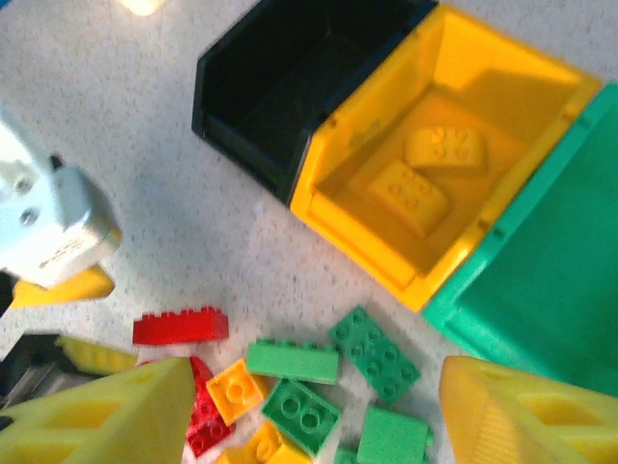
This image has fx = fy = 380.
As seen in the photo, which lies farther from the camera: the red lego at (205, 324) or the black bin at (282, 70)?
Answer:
The black bin, by depth.
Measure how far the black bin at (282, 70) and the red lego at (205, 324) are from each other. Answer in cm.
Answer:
~24.1 centimetres
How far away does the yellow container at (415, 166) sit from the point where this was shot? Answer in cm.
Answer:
Estimated at 29.8 centimetres.
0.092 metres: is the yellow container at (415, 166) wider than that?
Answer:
yep
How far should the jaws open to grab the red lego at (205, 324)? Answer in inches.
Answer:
The red lego at (205, 324): about 0.8 inches.
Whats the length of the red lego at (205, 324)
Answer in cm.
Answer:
Roughly 6.9 centimetres.
